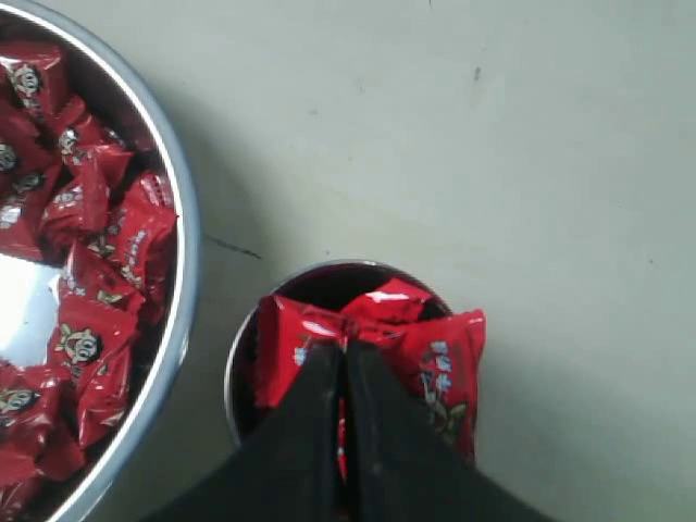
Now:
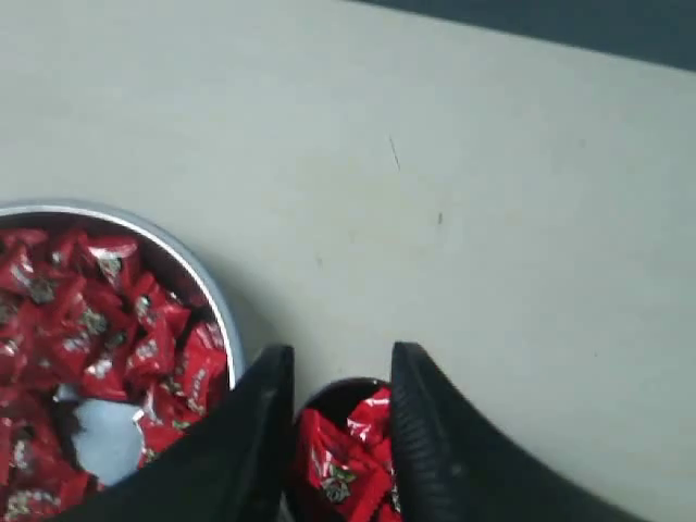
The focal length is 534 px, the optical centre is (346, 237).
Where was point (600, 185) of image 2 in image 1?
[683, 55]
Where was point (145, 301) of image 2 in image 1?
[70, 135]
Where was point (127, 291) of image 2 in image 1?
[48, 120]
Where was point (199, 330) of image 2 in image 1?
[144, 180]
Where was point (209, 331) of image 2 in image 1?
[157, 183]
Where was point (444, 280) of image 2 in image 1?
[470, 153]
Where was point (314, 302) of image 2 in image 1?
[301, 165]
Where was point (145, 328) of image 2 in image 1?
[70, 171]
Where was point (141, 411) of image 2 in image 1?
[60, 276]
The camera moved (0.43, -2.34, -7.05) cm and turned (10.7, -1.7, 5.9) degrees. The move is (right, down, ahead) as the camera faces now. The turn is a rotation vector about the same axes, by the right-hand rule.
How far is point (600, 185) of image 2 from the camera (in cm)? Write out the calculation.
Same point in image 1: (683, 55)
Lens distortion: small
Without the rotation = (683, 55) rotated by (-10.7, 1.7, -5.9) degrees = (673, 126)
Parallax in x = 673 - 600 = 73 px
Pixels from centre = 673 - 346 = 327 px
Depth = (focal length * move right - pixels from centre * move ahead) / parallax = (534 * 0.43 - 327 * (-7.05)) / 73 = (229.62 - (-2305.35)) / 73 = 2534.97 / 73 = 34.7 cm
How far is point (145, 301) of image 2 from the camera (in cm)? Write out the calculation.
Same point in image 1: (70, 135)
Lens distortion: small
Without the rotation = (70, 135) rotated by (-10.7, 1.7, -5.9) degrees = (89, 264)
Parallax in x = 89 - 145 = -56 px
Pixels from centre = 89 - 346 = -257 px
Depth = (focal length * move right - pixels from centre * move ahead) / parallax = (534 * 0.43 - (-257) * (-7.05)) / (-56) = (229.62 - 1811.85) / (-56) = -1582.23 / (-56) = 28.3 cm
